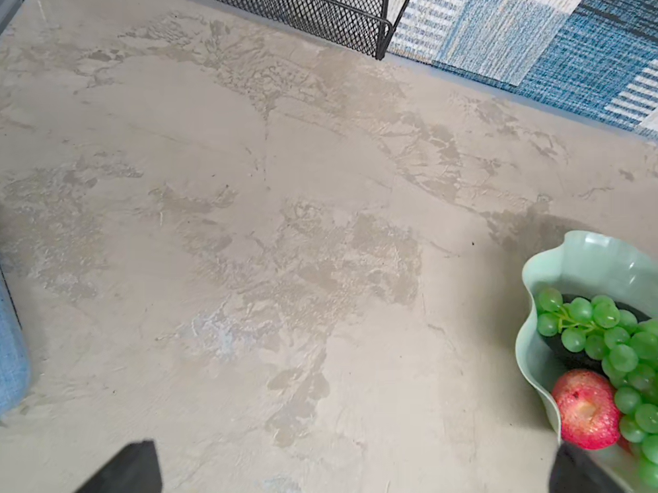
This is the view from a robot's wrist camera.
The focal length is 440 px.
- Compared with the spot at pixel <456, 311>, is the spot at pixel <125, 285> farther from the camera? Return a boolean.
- false
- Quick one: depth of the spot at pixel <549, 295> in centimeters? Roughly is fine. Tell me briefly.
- The distance between the lens and the spot at pixel <549, 295> is 38 cm.
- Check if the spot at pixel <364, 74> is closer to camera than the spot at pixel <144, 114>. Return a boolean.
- false
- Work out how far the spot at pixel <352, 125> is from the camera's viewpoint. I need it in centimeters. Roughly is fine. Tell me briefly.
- The spot at pixel <352, 125> sits 49 cm from the camera.
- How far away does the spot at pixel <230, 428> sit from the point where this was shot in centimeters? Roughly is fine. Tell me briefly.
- Looking through the camera, the spot at pixel <230, 428> is about 34 cm away.
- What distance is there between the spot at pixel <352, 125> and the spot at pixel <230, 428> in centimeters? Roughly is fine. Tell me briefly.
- distance from the spot at pixel <352, 125> to the spot at pixel <230, 428> is roughly 31 cm
